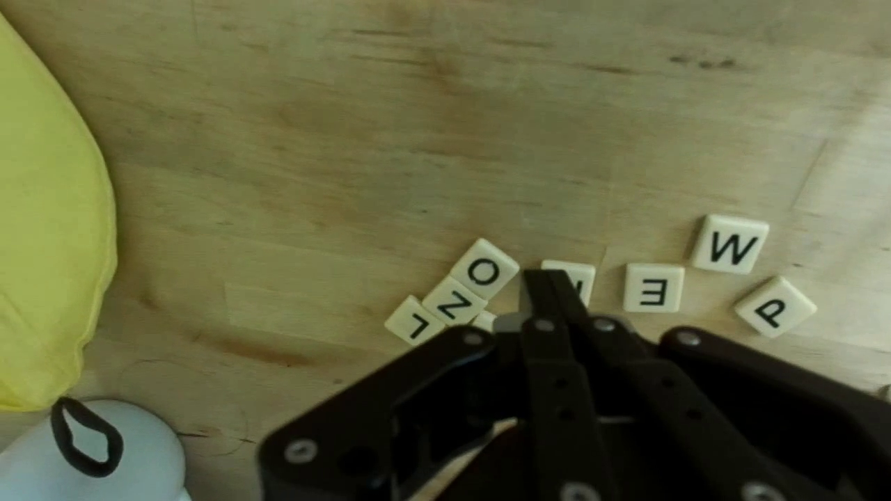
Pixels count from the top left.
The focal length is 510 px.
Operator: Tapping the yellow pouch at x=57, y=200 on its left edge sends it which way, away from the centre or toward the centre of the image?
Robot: toward the centre
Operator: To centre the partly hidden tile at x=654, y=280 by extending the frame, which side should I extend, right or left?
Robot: right
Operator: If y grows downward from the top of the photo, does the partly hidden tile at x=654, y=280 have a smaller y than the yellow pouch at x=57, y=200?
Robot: no
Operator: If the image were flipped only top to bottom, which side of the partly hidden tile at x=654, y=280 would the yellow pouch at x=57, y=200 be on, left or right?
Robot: left
